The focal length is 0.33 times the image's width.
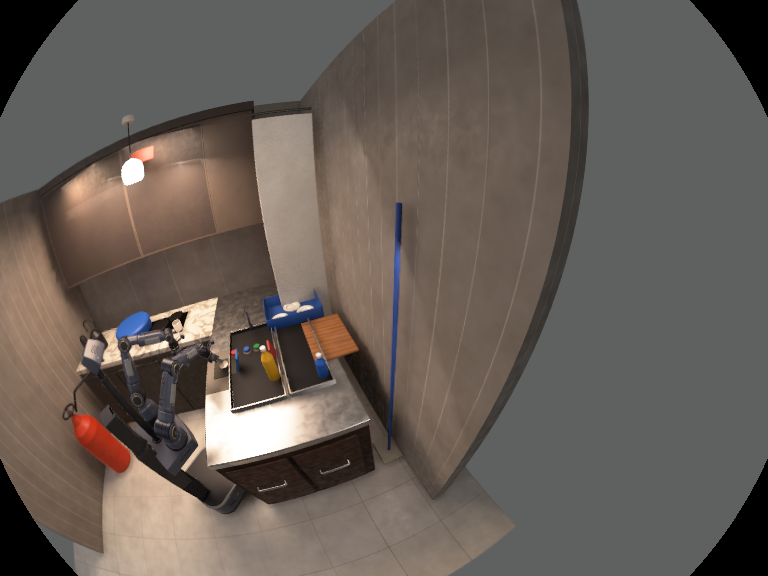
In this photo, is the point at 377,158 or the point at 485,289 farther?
the point at 377,158

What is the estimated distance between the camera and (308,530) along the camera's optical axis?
1158 mm

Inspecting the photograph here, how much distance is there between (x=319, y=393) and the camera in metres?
1.334

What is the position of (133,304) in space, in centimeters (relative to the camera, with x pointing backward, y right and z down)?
(-195.9, -298.8, 19.7)

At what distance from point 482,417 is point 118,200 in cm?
294.1

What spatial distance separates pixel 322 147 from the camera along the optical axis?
1.622 metres

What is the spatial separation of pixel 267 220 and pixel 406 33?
5.063ft

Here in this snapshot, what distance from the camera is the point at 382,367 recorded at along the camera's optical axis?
1.579 m

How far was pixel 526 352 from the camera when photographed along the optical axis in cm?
59.3

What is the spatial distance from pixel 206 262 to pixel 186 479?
2.147 m

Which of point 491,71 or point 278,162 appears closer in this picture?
point 491,71

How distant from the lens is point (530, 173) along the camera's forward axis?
1.354ft

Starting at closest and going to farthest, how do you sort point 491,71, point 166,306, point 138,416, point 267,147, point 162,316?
point 491,71 < point 138,416 < point 267,147 < point 162,316 < point 166,306

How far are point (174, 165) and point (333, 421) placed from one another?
7.449ft

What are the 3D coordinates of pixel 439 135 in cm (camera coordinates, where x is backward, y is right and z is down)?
(-60.8, 15.5, -42.6)

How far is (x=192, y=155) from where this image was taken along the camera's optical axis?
4.798ft

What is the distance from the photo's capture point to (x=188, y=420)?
1814 millimetres

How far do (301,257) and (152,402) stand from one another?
157.3cm

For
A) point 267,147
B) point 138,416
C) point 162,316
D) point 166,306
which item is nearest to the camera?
point 138,416

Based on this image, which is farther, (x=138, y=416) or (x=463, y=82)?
(x=138, y=416)

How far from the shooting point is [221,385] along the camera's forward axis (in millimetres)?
1309

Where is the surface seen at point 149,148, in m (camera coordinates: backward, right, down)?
(-1.201, -1.921, -1.143)

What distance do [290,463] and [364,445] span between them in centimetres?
46.6
